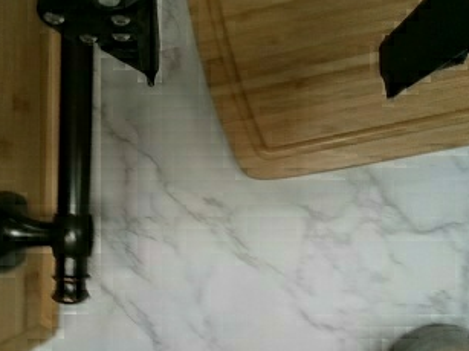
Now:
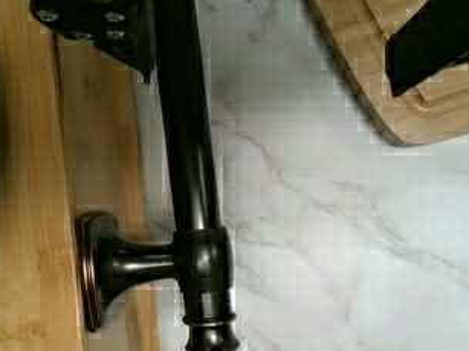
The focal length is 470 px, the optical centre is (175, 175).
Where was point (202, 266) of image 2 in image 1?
[69, 240]
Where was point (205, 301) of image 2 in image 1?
[67, 264]
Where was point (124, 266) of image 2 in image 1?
[11, 232]
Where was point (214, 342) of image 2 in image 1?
[70, 293]
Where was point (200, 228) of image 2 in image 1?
[72, 213]
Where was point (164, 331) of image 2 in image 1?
hidden
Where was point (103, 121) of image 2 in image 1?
[28, 128]
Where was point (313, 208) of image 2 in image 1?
[186, 215]
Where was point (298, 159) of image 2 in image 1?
[180, 176]
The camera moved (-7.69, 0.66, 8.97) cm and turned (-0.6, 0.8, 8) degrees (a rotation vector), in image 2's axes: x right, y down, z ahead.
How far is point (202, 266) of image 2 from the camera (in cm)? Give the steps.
Same point in image 1: (69, 240)
Lens distortion: small
Corrected for the turn = (69, 240) rotated by (0.6, -0.8, -8) degrees = (72, 250)
Parallax in x = 72 − 202 = -130 px
Pixels from centre = 72 − 175 = -103 px
Depth = (focal length × move right − pixels from centre × move ahead) / parallax = (470 × (-7.69) − (-103) × 8.97) / (-130) = (-3614.3 − (-923.91)) / (-130) = -2690.39 / (-130) = 20.7 cm
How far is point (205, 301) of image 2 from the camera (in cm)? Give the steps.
Same point in image 1: (67, 264)
Lens distortion: small
Corrected for the turn = (67, 264) rotated by (0.6, -0.8, -8) degrees = (73, 274)
Parallax in x = 73 − 205 = -132 px
Pixels from centre = 73 − 175 = -102 px
Depth = (focal length × move right − pixels from centre × move ahead) / parallax = (470 × (-7.69) − (-102) × 8.97) / (-132) = (-3614.3 − (-914.94)) / (-132) = -2699.36 / (-132) = 20.4 cm
